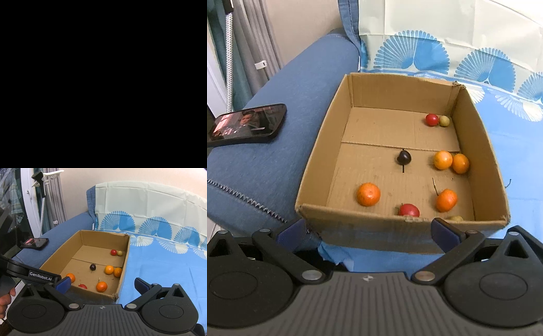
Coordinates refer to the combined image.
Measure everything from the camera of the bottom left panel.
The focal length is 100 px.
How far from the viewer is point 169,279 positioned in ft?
1.217

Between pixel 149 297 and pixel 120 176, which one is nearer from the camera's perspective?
pixel 149 297

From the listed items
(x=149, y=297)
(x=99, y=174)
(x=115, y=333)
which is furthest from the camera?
(x=99, y=174)

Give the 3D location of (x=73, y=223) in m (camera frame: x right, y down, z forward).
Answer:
(-0.192, -0.184, 0.597)

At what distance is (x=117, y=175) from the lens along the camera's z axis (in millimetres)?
650

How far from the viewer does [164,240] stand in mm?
630

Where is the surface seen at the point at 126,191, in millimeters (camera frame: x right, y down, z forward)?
(167, -442, 600)

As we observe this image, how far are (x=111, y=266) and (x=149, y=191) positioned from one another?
0.593 m

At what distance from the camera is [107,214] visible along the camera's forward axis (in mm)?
706

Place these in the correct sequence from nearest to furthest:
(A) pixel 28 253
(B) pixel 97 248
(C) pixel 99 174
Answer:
1. (A) pixel 28 253
2. (B) pixel 97 248
3. (C) pixel 99 174

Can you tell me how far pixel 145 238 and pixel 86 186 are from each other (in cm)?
75.1

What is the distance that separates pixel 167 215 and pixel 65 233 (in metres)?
0.692

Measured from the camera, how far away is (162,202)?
0.542 m

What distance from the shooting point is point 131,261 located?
19.73 inches

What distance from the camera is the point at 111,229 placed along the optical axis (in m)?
0.752

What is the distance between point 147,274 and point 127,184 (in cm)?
62.2

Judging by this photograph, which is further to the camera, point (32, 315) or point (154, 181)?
point (154, 181)

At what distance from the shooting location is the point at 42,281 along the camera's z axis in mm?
131

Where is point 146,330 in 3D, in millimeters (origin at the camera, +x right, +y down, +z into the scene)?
(22, 39, 33)

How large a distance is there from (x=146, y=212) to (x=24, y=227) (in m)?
1.582

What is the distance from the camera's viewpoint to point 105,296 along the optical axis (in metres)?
0.219

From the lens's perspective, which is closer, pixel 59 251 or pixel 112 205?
pixel 59 251

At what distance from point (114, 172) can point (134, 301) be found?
939 millimetres
